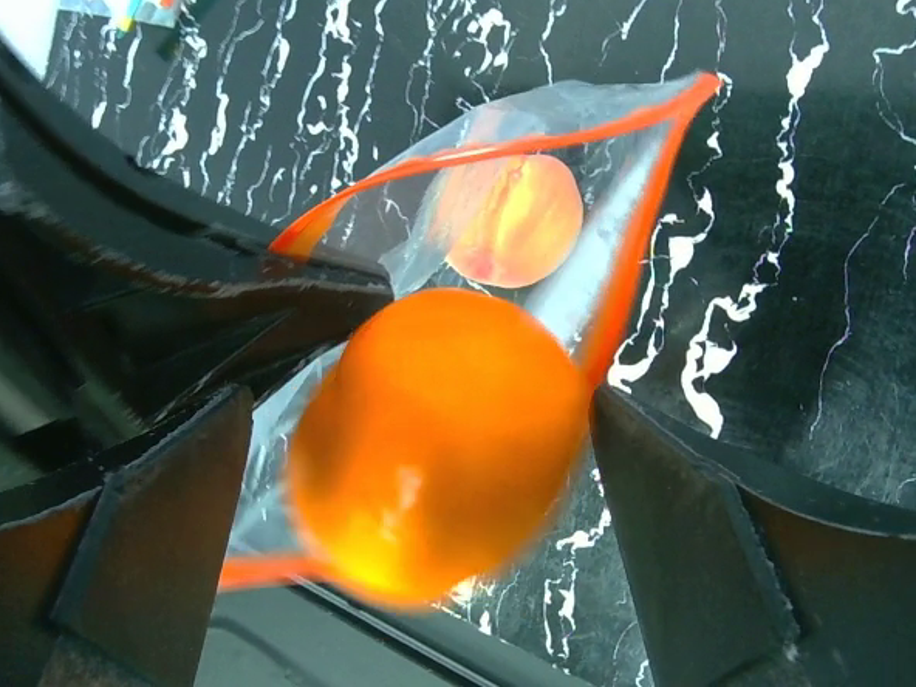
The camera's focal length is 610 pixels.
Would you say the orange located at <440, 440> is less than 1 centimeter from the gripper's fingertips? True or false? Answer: False.
